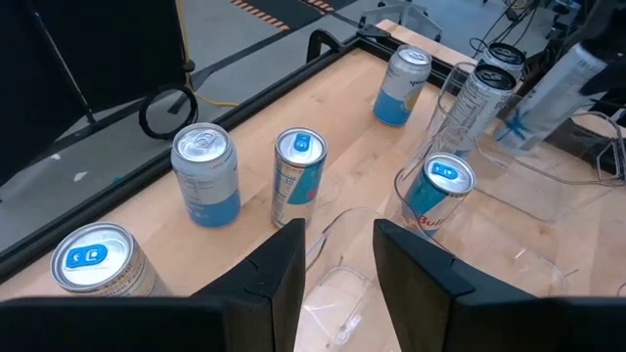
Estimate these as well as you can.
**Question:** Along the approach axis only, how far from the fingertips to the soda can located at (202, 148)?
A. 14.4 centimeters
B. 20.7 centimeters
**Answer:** B

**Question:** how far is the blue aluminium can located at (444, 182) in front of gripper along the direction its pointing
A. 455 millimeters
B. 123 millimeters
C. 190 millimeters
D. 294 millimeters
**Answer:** C

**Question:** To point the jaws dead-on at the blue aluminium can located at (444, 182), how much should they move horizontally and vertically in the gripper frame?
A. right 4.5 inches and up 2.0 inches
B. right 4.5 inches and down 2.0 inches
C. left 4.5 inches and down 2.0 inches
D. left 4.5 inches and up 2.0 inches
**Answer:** B

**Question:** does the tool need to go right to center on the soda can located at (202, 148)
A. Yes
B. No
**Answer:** B

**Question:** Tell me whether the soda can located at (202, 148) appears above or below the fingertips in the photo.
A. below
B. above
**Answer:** B

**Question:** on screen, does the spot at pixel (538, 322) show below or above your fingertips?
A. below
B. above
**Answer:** A

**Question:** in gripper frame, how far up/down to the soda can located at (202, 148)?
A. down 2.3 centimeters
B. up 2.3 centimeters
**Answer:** A

